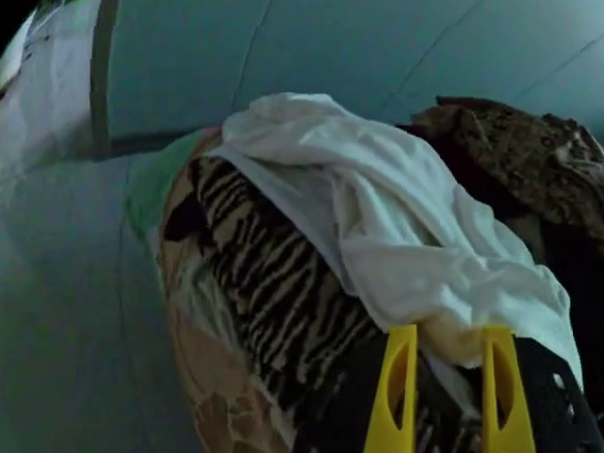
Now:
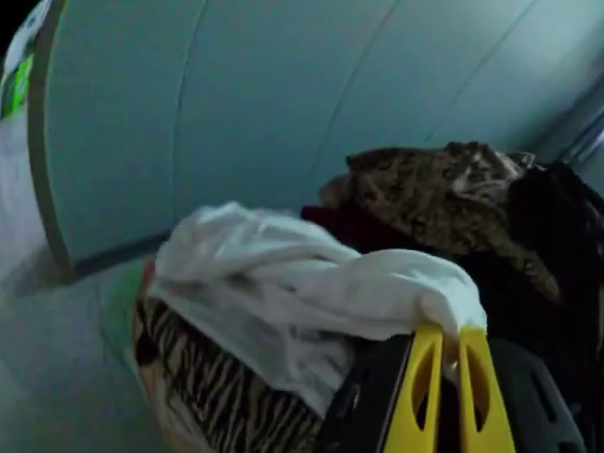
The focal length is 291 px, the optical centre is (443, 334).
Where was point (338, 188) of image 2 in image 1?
[436, 118]
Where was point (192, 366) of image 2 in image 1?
[247, 242]
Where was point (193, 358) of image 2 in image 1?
[252, 233]
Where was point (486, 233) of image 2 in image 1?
[581, 209]
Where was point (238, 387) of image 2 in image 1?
[308, 278]
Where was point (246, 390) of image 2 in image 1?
[317, 284]
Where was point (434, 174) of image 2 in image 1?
[532, 138]
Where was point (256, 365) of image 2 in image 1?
[333, 261]
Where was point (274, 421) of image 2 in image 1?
[343, 331]
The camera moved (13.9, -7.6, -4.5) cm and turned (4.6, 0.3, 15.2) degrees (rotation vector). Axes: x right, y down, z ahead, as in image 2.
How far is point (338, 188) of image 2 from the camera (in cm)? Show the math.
In image 1: (436, 118)
Lens distortion: too large to triangulate
Estimated depth: about 71.3 cm
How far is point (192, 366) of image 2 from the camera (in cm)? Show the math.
In image 1: (247, 242)
Lens distortion: too large to triangulate
Estimated depth: about 38.7 cm
